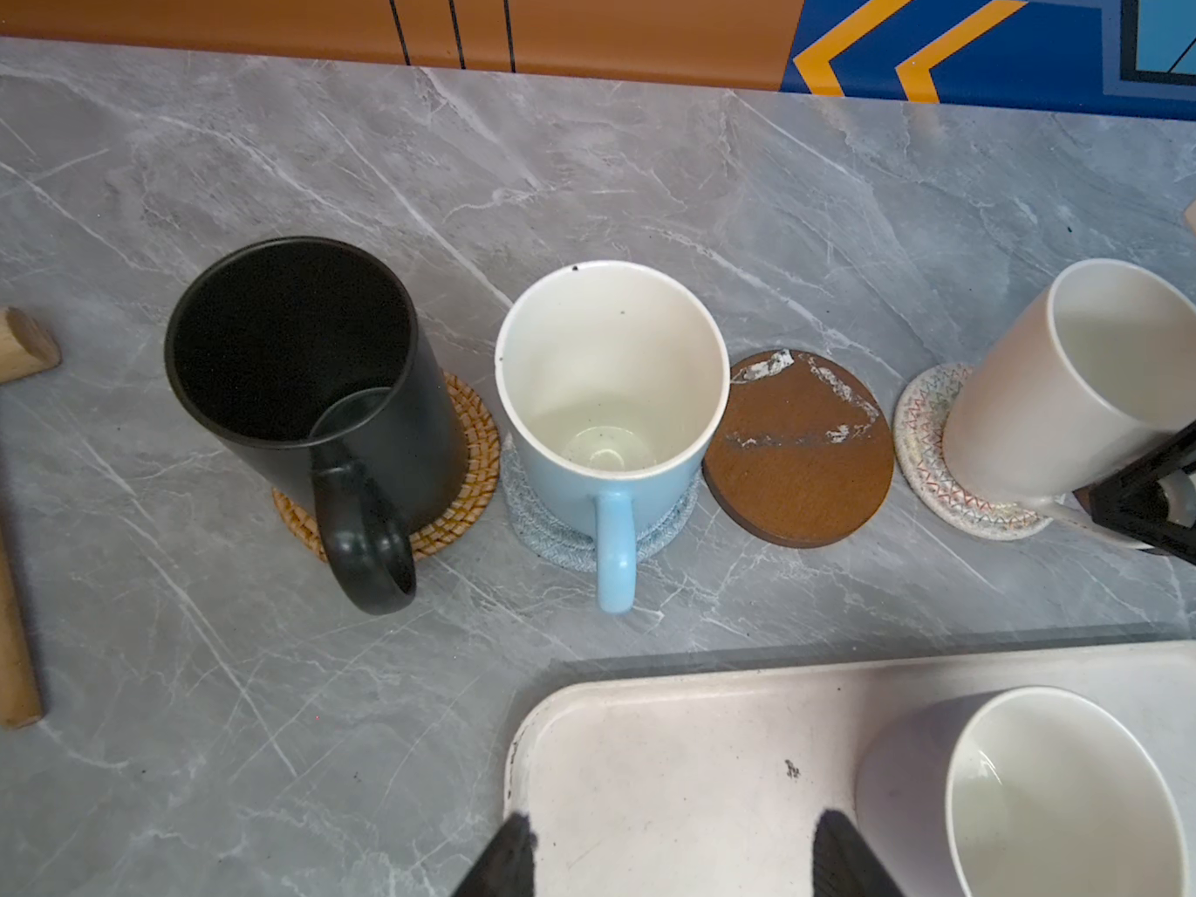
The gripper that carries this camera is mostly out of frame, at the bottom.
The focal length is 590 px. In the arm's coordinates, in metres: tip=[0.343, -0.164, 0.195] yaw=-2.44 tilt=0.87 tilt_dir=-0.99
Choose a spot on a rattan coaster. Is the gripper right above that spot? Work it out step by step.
Rattan coaster: pixel (445, 531)
Spot straight below the gripper: (611, 802)
Offset right in the image ≈ -0.085 m
Offset up in the image ≈ 0.114 m
Image right, in the arm's axes = (cos(yaw), sin(yaw)) = (cos(-2.44), sin(-2.44)) = (-0.764, -0.645)
Image up, in the arm's axes = (-sin(yaw), cos(yaw)) = (0.645, -0.764)
Move = offset right * image right + offset up * image up = -0.085 * (-0.764, -0.645) + 0.114 * (0.645, -0.764) = (0.138, -0.032) m
Target = tip + move = (0.343, -0.164) + (0.138, -0.032) = (0.481, -0.196) m
Length of the move = sqrt(0.138^2 + (-0.032)^2) = 0.142 m
Lined up (within 0.02 m)? 0.142 >= 0.02, so no
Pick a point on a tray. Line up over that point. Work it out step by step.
Tray: pixel (672, 782)
Spot straight below the gripper: (611, 802)
Offset right in the image ≈ 0.027 m
Offset up in the image ≈ 0.007 m
Image right, in the arm's axes = (cos(yaw), sin(yaw)) = (cos(-2.44), sin(-2.44)) = (-0.764, -0.645)
Image up, in the arm's axes = (-sin(yaw), cos(yaw)) = (0.645, -0.764)
Move = offset right * image right + offset up * image up = 0.027 * (-0.764, -0.645) + 0.007 * (0.645, -0.764) = (-0.016, -0.023) m
Target = tip + move = (0.343, -0.164) + (-0.016, -0.023) = (0.327, -0.187) m
Length of the move = sqrt((-0.016)^2 + (-0.023)^2) = 0.028 m
Lined up before moving (within 0.02 m)? 0.028 >= 0.02, so no
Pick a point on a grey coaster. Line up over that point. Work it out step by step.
Grey coaster: pixel (550, 538)
Spot straight below the gripper: (611, 802)
Offset right in the image ≈ -0.034 m
Offset up in the image ≈ 0.111 m
Image right, in the arm's axes = (cos(yaw), sin(yaw)) = (cos(-2.44), sin(-2.44)) = (-0.764, -0.645)
Image up, in the arm's axes = (-sin(yaw), cos(yaw)) = (0.645, -0.764)
Move = offset right * image right + offset up * image up = -0.034 * (-0.764, -0.645) + 0.111 * (0.645, -0.764) = (0.098, -0.063) m
Target = tip + move = (0.343, -0.164) + (0.098, -0.063) = (0.441, -0.227) m
Length of the move = sqrt(0.098^2 + (-0.063)^2) = 0.117 m
Lined up before moving (within 0.02 m)? 0.117 >= 0.02, so no
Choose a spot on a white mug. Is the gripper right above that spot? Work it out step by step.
White mug: pixel (1061, 364)
Spot straight below the gripper: (611, 802)
Offset right in the image ≈ 0.167 m
Offset up in the image ≈ 0.151 m
Image right, in the arm's axes = (cos(yaw), sin(yaw)) = (cos(-2.44), sin(-2.44)) = (-0.764, -0.645)
Image up, in the arm's axes = (-sin(yaw), cos(yaw)) = (0.645, -0.764)
Move = offset right * image right + offset up * image up = 0.167 * (-0.764, -0.645) + 0.151 * (0.645, -0.764) = (-0.030, -0.223) m
Target = tip + move = (0.343, -0.164) + (-0.030, -0.223) = (0.313, -0.387) m
Length of the move = sqrt((-0.030)^2 + (-0.223)^2) = 0.225 m
Lined up (within 0.02 m)? 0.225 >= 0.02, so no
